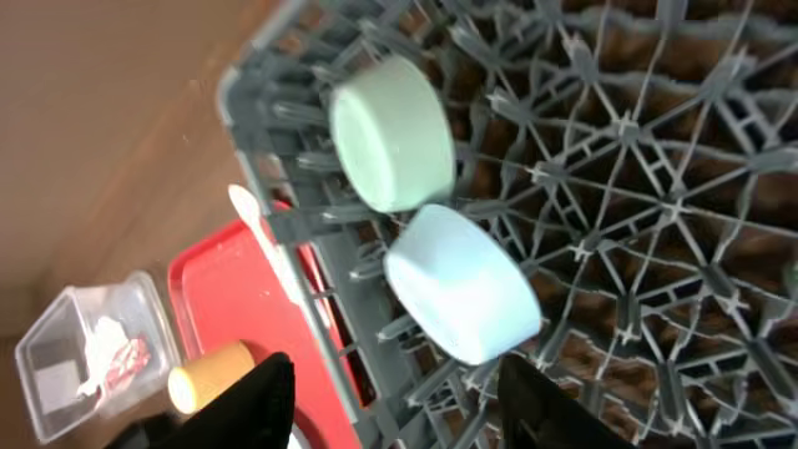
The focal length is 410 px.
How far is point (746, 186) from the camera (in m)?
0.245
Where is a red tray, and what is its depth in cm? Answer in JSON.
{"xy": [231, 304], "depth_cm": 54.5}
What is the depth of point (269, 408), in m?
0.078
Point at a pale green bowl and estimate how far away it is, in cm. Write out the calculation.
Pixel: (392, 132)
Endpoints: (369, 69), (416, 207)
Span in the image = sqrt((416 - 369)^2 + (207 - 69)^2) = 146 px
Actual span: about 10.0 cm
Distance from the camera = focal length * actual span / span in the image = 410 * 10.0 / 146 = 28.1 cm
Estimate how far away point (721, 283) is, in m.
0.251
